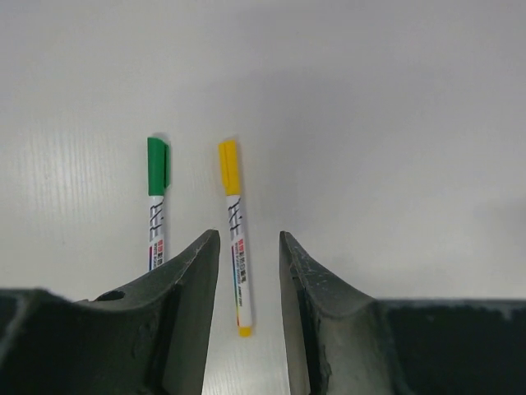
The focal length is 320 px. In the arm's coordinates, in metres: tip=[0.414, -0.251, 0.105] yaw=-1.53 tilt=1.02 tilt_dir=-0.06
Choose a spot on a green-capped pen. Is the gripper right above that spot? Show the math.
Green-capped pen: pixel (156, 193)
Spot straight below the gripper: (247, 242)
Offset right in the image ~ -0.065 m
Offset up in the image ~ 0.034 m
Image right, in the arm's axes = (cos(yaw), sin(yaw)) = (cos(-1.53), sin(-1.53)) = (0.041, -0.999)
Image up, in the arm's axes = (-sin(yaw), cos(yaw)) = (0.999, 0.041)
Move = offset right * image right + offset up * image up = -0.065 * (0.041, -0.999) + 0.034 * (0.999, 0.041) = (0.031, 0.066) m
New position = tip + move = (0.414, -0.251) + (0.031, 0.066) = (0.445, -0.185) m
Distance to move = sqrt(0.031**2 + 0.066**2) = 0.073 m
Lined up (within 0.02 m)? 0.073 >= 0.02, so no
